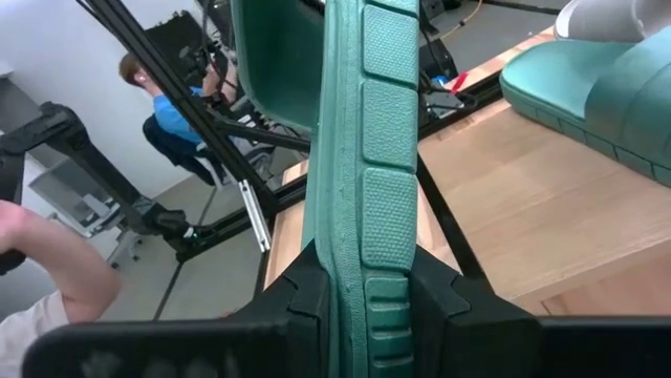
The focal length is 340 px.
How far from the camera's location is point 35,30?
3314mm

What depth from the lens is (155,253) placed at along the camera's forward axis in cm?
335.7

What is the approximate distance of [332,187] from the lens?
84mm

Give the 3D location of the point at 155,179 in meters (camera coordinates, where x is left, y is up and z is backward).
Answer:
(2.160, 0.088, -4.130)

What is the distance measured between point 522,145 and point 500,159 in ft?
0.070

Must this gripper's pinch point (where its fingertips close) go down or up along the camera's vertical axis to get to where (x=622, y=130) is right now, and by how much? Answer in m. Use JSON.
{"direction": "up", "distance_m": 0.052}

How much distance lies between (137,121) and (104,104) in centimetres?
36.4

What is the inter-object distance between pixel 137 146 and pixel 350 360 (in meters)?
4.475

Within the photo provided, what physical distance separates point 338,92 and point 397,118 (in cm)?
1.7

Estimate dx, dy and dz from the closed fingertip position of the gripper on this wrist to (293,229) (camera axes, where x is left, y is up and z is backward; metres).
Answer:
(0.091, -0.067, -0.569)

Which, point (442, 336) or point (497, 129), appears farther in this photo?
point (497, 129)

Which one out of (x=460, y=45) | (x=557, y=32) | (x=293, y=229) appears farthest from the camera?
(x=460, y=45)

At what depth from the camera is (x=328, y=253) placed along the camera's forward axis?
0.081 m

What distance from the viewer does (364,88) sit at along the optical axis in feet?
0.288

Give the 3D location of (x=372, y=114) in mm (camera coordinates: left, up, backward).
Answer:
(-10, 18, -87)

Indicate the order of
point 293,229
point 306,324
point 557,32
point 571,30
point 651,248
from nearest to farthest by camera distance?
point 306,324
point 651,248
point 571,30
point 557,32
point 293,229

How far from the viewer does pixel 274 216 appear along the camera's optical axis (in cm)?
75.5

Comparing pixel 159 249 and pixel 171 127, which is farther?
pixel 159 249

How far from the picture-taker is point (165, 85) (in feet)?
1.983

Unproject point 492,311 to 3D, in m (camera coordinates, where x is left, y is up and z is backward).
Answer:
(-0.028, -0.022, -0.061)

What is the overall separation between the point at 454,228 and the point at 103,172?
73.6 cm

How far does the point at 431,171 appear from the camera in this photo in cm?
33.0

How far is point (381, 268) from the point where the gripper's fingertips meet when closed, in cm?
3.0

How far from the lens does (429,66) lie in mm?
1901

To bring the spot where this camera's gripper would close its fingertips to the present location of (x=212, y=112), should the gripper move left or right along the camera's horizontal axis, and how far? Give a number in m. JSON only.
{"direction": "left", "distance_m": 0.241}

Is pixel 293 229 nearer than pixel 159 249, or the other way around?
pixel 293 229
